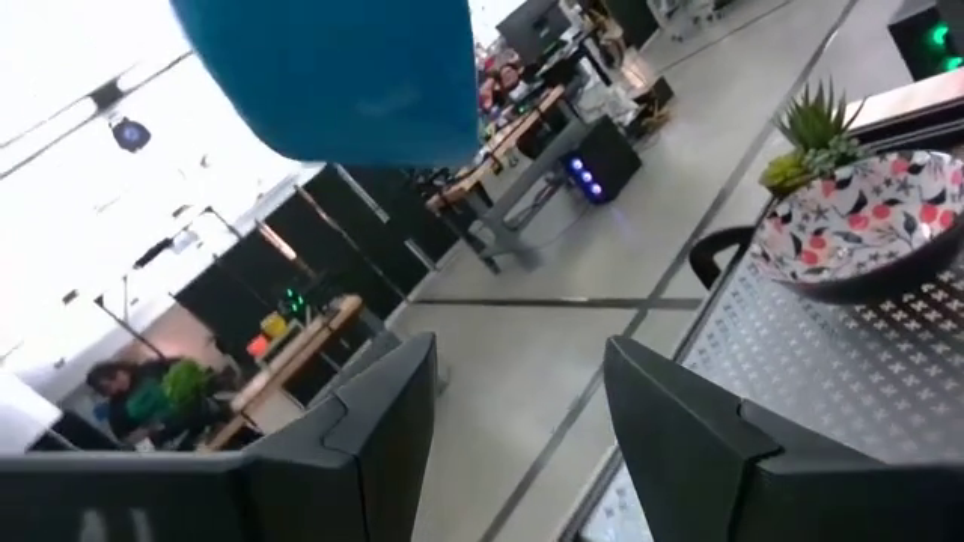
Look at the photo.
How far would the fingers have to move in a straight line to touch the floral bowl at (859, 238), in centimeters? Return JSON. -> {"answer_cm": 33.3}
